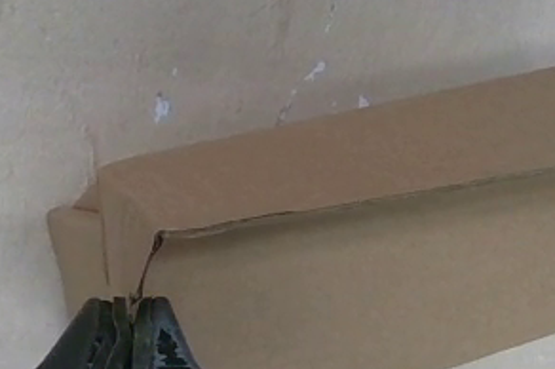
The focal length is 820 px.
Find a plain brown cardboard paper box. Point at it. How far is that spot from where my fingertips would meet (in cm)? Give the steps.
Where the fingertips would meet: at (132, 315), depth ≈ 14.8 cm
Plain brown cardboard paper box: at (367, 244), depth ≈ 18.2 cm
Forward = object depth - fingertip depth = 18.2 - 14.8 = 3.4 cm
Right of the fingertips ≈ 5.0 cm
Down from the fingertips ≈ -1.0 cm
Total distance = √(forward² + right² + down²) = √(3.4² + 5.0² + (-1.0)²) = 6.1 cm
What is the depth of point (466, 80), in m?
0.289
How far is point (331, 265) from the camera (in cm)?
18.0
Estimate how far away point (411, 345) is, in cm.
18.8
